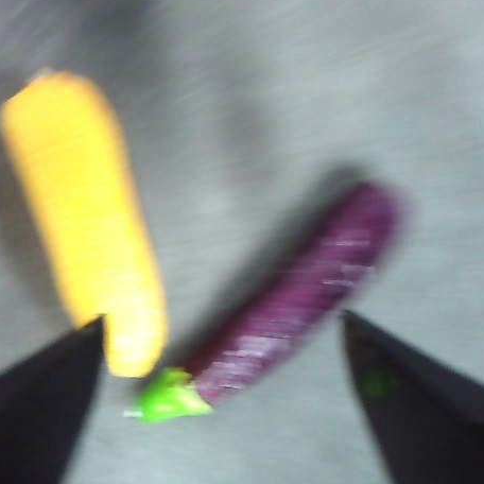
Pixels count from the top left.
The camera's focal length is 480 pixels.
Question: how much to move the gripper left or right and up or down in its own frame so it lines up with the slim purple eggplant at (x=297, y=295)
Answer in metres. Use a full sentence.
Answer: The alignment correction needed for the slim purple eggplant at (x=297, y=295) in the gripper's frame is 0.035 metres right and 0.040 metres down.

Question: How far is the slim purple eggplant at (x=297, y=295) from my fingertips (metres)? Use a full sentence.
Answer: The straight-line distance between the gripper tips and the slim purple eggplant at (x=297, y=295) is 0.107 metres.

